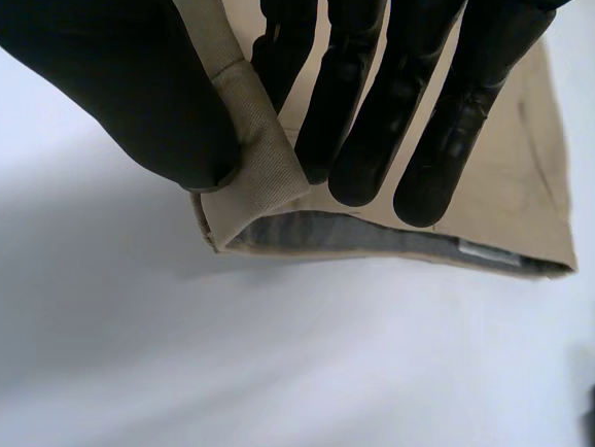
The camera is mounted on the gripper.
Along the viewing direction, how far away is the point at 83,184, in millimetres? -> I'd estimate 186 millimetres.
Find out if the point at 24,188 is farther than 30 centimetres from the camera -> Nope
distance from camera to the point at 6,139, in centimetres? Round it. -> Roughly 17 centimetres.
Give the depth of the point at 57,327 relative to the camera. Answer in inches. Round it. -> Approximately 7 inches.
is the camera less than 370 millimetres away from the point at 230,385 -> Yep
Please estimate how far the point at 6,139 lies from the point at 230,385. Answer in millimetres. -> Best guess: 152 millimetres.
